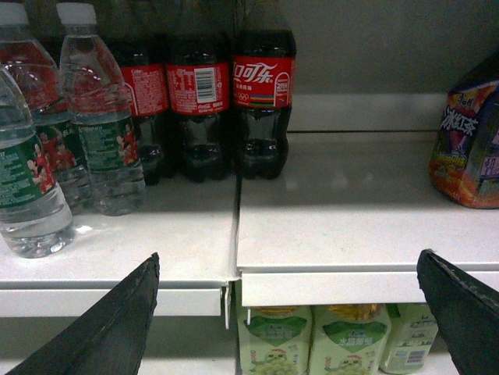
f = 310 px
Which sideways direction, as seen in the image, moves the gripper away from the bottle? right
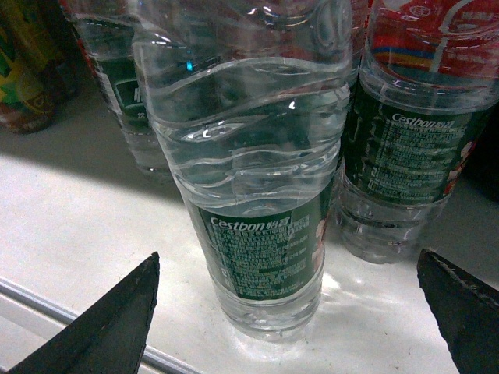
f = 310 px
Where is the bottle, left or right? right
